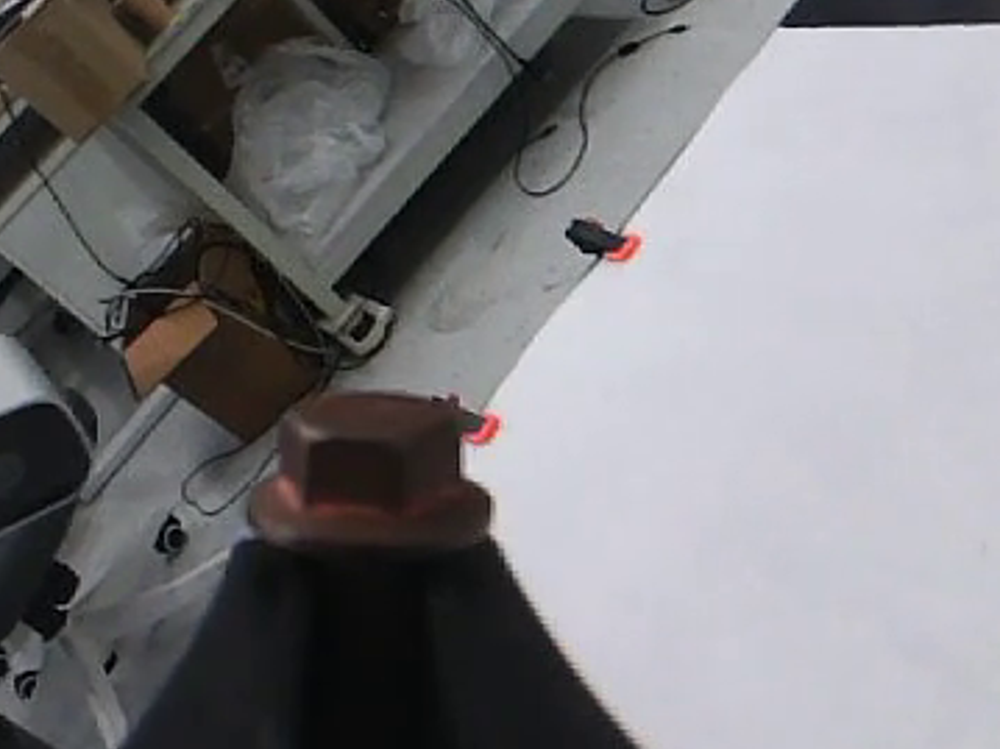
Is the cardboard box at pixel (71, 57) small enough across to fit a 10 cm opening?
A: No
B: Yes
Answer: A
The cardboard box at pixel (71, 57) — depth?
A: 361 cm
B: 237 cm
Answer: B
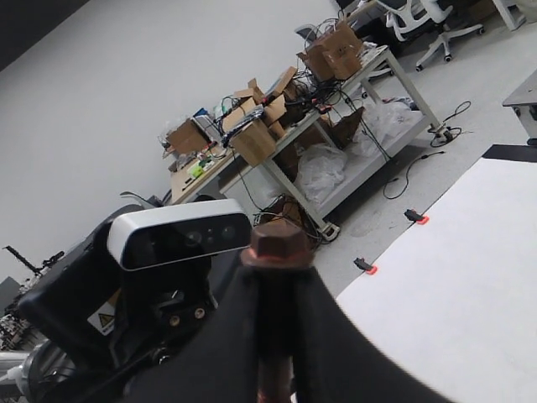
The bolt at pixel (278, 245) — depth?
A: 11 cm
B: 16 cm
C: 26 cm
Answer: A
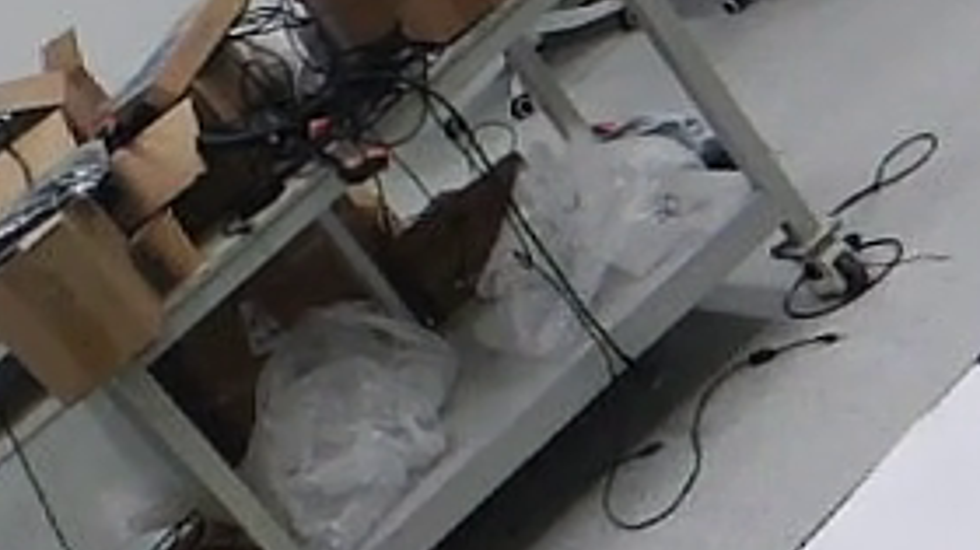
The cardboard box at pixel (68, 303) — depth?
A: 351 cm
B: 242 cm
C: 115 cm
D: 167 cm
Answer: B
